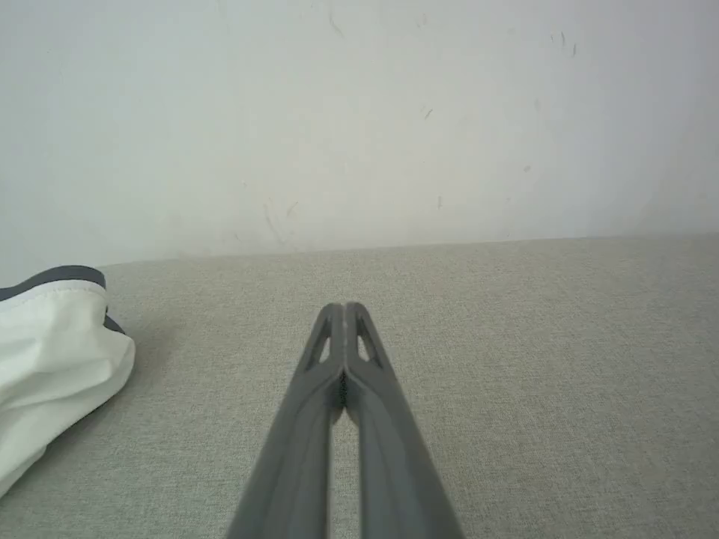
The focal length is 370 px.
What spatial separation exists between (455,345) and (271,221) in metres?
0.384

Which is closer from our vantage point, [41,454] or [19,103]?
[41,454]

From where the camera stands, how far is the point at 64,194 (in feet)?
1.753

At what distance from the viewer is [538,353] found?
27.8cm

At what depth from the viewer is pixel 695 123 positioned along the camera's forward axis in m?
0.518

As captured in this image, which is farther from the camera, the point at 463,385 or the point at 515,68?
the point at 515,68

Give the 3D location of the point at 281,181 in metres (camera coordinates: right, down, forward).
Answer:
(-0.115, -0.129, 0.541)

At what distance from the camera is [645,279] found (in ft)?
1.186

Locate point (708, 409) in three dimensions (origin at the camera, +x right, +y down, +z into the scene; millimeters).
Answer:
(227, 91, 234)

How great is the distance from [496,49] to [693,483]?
18.46 inches

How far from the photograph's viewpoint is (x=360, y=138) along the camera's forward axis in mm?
511

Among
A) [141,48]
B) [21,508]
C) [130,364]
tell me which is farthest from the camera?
[141,48]

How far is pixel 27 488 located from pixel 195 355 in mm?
124

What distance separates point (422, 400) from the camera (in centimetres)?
24.7

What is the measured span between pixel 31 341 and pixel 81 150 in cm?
40.9

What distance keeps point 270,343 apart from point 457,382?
0.147 meters

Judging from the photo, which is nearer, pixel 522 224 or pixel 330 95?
pixel 330 95

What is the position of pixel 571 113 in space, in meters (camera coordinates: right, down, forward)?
(0.293, -0.216, 0.502)

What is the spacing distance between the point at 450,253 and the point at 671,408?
0.239 metres

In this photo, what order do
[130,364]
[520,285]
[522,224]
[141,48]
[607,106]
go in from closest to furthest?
1. [130,364]
2. [520,285]
3. [141,48]
4. [607,106]
5. [522,224]

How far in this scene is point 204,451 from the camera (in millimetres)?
227

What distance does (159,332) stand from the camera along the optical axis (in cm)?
32.1

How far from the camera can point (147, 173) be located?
0.523 metres
